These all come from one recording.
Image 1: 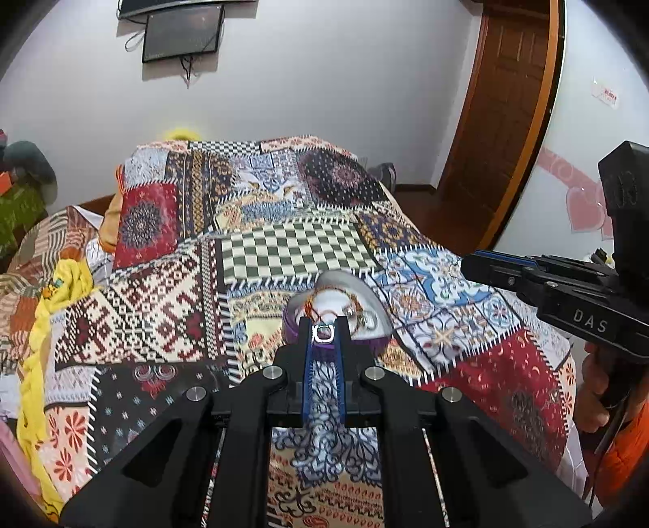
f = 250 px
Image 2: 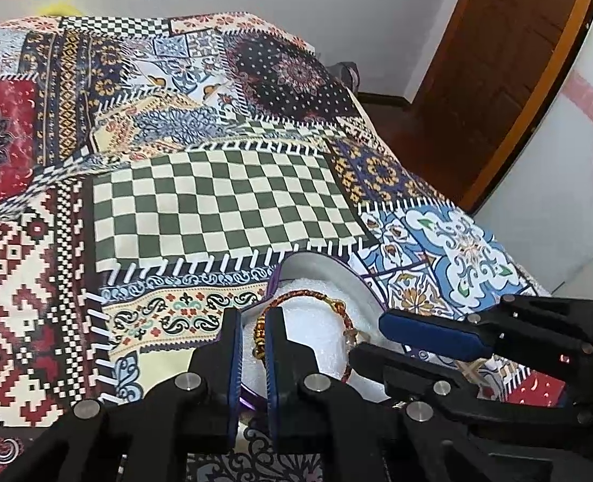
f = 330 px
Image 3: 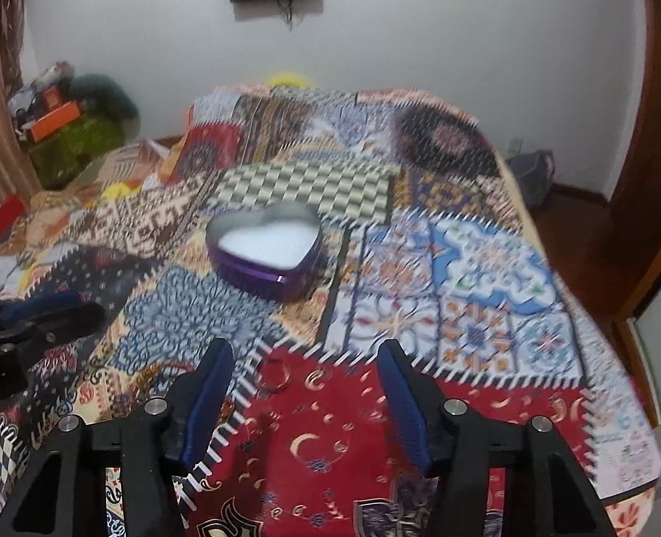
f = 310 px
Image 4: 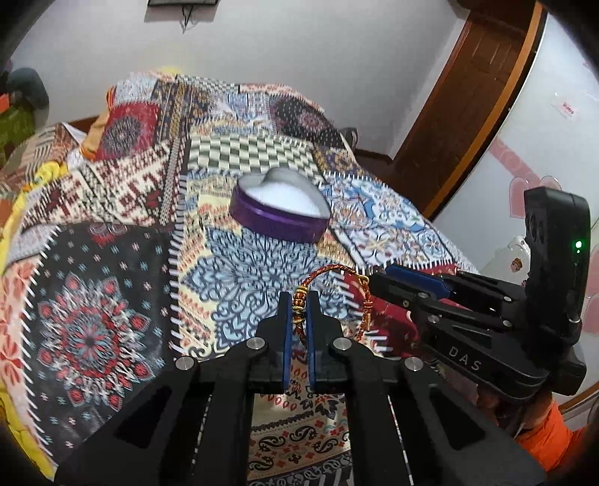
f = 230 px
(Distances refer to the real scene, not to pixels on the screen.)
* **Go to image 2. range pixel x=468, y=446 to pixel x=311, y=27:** 170.5 centimetres
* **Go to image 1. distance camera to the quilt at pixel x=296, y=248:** 32.8 centimetres
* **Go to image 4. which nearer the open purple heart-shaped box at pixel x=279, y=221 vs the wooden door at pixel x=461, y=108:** the open purple heart-shaped box
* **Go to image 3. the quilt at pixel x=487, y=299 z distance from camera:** 24.1 centimetres
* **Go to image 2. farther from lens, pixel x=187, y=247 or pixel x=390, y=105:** pixel x=390, y=105
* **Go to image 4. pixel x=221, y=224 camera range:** 20.3 centimetres
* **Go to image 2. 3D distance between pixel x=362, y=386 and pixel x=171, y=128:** 32.2 centimetres
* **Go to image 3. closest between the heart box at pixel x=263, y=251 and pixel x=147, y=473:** pixel x=147, y=473
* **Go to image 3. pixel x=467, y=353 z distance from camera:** 20.2 centimetres
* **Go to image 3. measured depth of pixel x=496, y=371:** 19.1 centimetres
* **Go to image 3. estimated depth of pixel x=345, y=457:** 12.6 centimetres
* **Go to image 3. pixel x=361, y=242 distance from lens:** 29.5 centimetres
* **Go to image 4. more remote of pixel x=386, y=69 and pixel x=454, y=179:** pixel x=386, y=69
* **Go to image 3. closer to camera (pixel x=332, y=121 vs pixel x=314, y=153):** pixel x=314, y=153
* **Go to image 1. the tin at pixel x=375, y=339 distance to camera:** 20.5 centimetres
